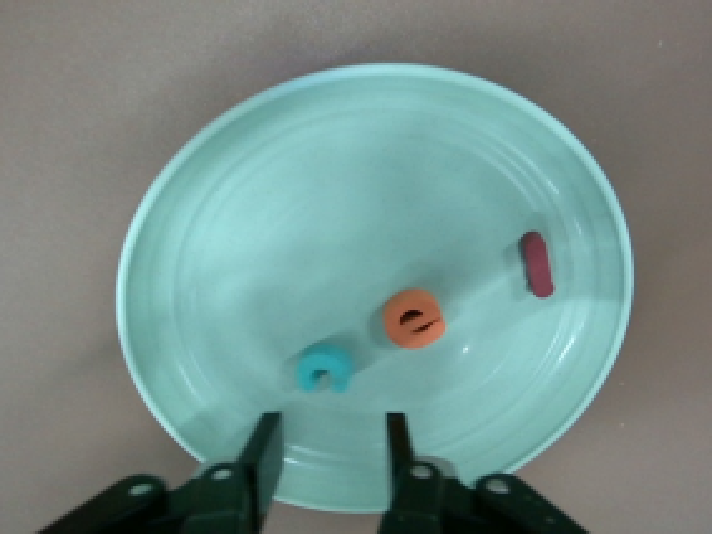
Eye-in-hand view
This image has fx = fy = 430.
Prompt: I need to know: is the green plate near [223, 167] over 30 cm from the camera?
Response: Nope.

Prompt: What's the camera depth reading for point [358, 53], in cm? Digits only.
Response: 15.0

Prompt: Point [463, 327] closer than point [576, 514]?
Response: Yep.

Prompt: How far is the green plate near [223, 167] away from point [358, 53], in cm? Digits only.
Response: 6.1

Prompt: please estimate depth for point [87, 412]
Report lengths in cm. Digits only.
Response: 20.1

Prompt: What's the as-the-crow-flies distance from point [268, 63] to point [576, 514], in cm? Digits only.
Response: 29.4

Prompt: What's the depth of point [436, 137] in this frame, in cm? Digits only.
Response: 15.1

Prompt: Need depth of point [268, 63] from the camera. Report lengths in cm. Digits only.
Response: 14.9

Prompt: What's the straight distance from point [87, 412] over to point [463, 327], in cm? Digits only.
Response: 17.9

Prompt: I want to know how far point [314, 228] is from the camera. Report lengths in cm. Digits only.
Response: 16.6

